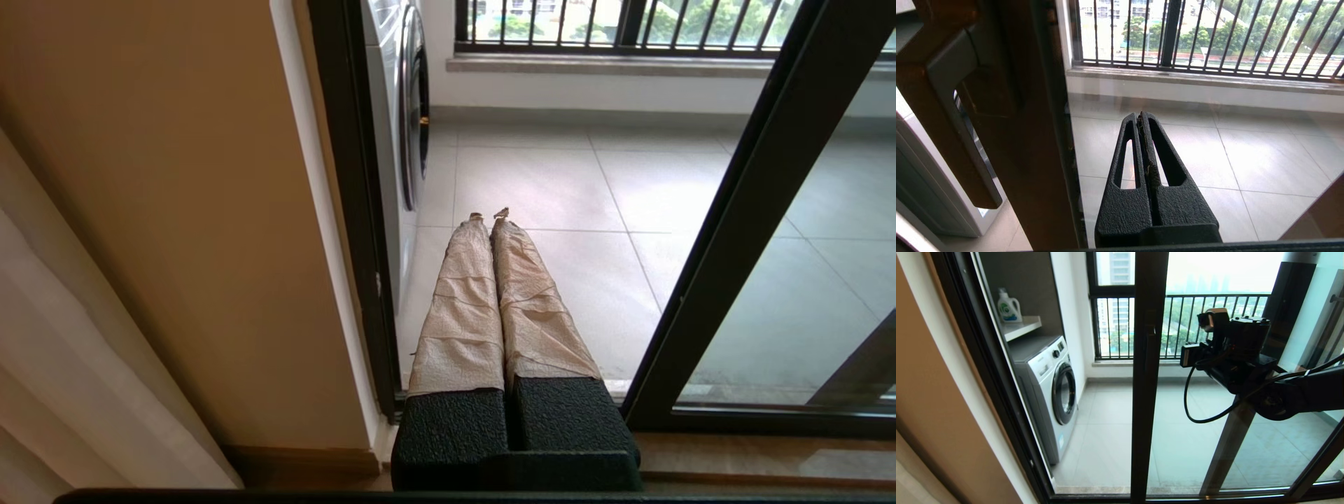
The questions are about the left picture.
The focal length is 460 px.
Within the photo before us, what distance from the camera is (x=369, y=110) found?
16.89 inches
